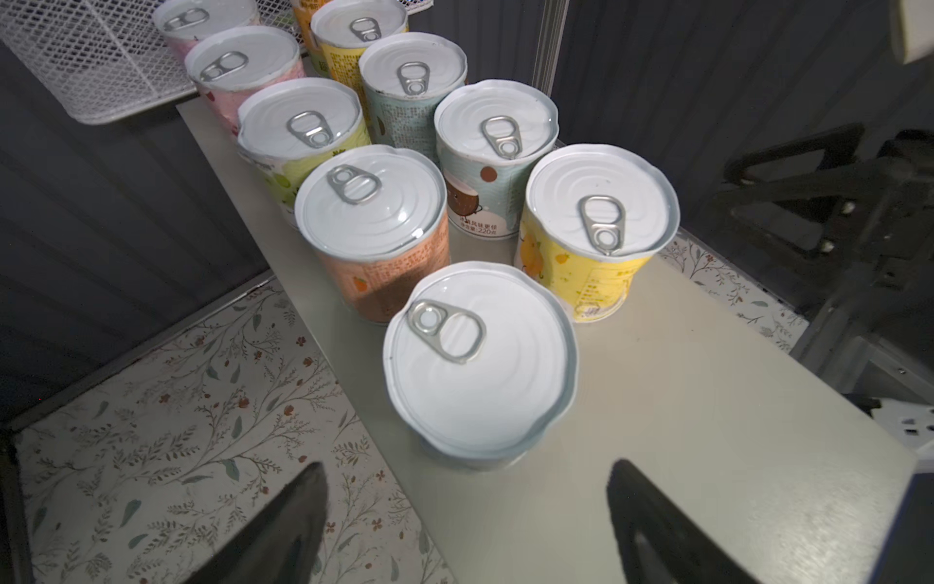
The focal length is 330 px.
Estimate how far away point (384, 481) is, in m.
0.47
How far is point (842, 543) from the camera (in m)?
0.15
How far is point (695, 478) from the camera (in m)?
0.16
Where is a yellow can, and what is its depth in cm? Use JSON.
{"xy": [348, 23], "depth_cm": 25.4}
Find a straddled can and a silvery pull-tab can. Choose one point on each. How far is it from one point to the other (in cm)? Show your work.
Straddled can: pixel (371, 199), depth ~ 16.6 cm
Silvery pull-tab can: pixel (413, 65), depth ~ 22.7 cm
Gap across the image ~ 10.3 cm
Depth gap = 22.7 - 16.6 = 6.1 cm
Distance = sqrt(gap across the image**2 + depth gap**2) = sqrt(10.3**2 + 6.1**2) = 12.0 cm
